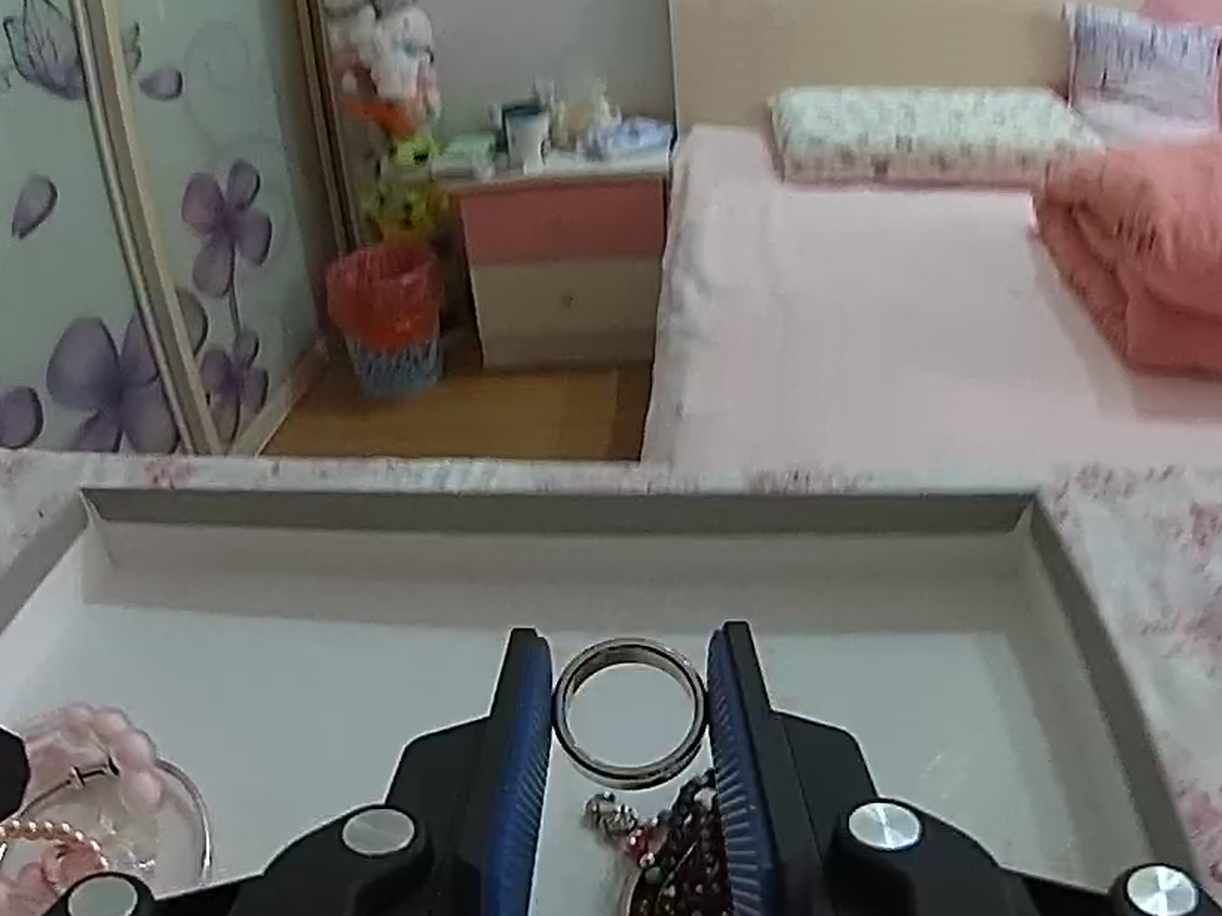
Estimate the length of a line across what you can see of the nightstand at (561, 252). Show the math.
Actual size ≈ 47.4 cm
Endpoints: (558, 156), (566, 364)
Size in pixels = √((566 − 558)² + (364 − 156)²) = 208 px
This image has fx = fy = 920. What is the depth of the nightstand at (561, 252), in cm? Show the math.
Depth = focal length × actual size / size in pixels = 920 × 47.4 / 208 = 209.7 cm
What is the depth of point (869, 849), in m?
0.073
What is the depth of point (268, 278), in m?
1.951
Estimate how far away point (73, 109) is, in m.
1.268
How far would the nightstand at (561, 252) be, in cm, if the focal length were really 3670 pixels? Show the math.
Depth = focal length × actual size / size in pixels = 3670 × 47.4 / 208 = 836.3 cm
